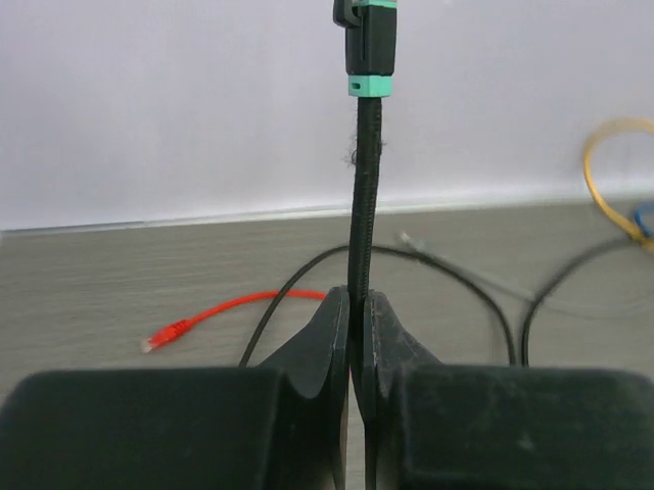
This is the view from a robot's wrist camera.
Find which of pixel (106, 178) and pixel (641, 174) lies farther from the camera.
Pixel (641, 174)
Range to pixel (508, 305)? Answer in inches.
17.6 inches
Pixel (335, 123) — depth? Answer in inches.
16.9 inches
What distance is pixel (322, 208) from the camera at? Answer in inches.
20.2 inches
dist pixel (641, 174) to pixel (335, 123)? Answer in inches.
16.7 inches
